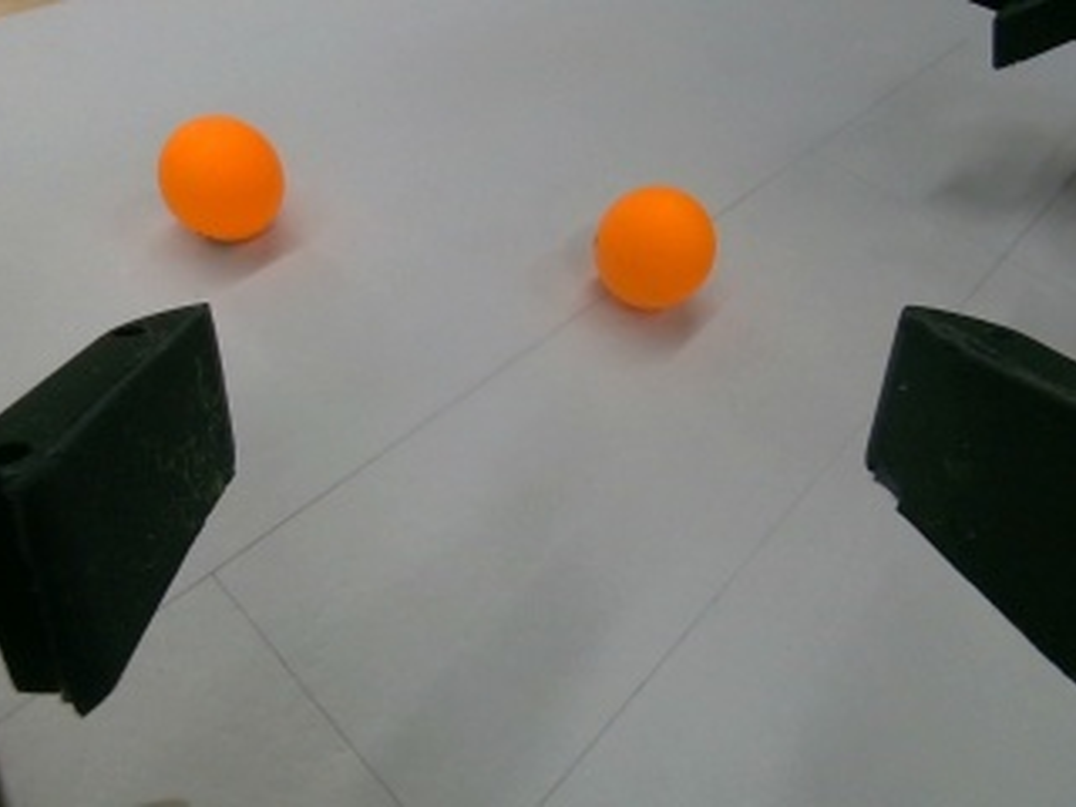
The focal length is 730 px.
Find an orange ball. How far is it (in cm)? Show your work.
Position in the image: (220, 163)
Edges: (159, 178), (284, 178)
Size in the image = 284 - 159 = 125 px
Physical size ≈ 3.8 cm
Depth = focal length * physical size / size in the image = 730 * 3.8 / 125 = 22.2 cm
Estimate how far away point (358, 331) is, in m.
0.233
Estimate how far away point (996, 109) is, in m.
0.378
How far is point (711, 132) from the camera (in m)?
0.335
